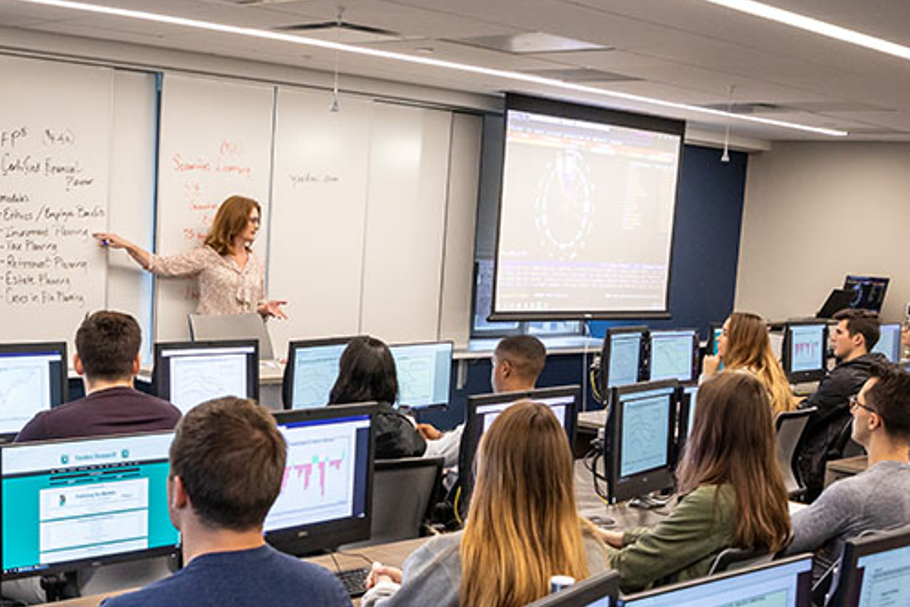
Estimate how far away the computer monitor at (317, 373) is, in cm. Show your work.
Edges: (317, 339), (317, 407)
Real size ≈ 30.2 cm
Size in pixels = 407 - 339 = 68 px
Focal length ≈ 1440 px
Depth = focal length * real size / size in pixels = 1440 * 30.2 / 68 = 639.5 cm
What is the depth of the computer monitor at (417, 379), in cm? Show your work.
Edges: (421, 342), (421, 408)
Real size ≈ 33.7 cm
Size in pixels = 408 - 342 = 66 px
Depth = focal length * real size / size in pixels = 1440 * 33.7 / 66 = 735.3 cm
